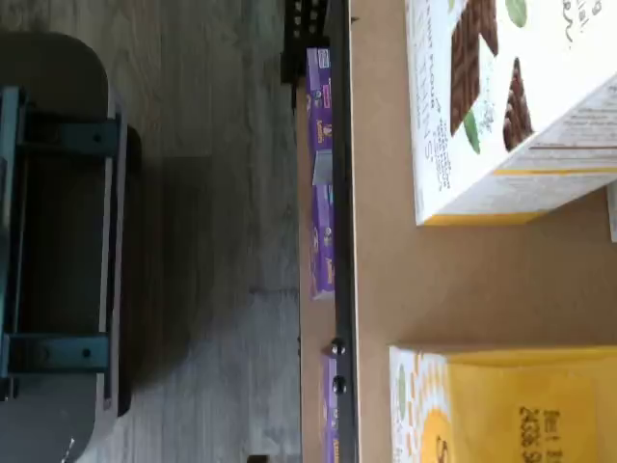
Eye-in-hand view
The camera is 26.8cm above the shelf.
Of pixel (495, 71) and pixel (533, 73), pixel (495, 71) is lower.
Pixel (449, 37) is 7.6cm above the shelf.
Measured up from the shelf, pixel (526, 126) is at 12.8cm.
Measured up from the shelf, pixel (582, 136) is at 12.9cm.
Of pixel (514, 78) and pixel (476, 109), pixel (514, 78) is higher.
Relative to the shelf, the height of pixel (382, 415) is 0.0cm.
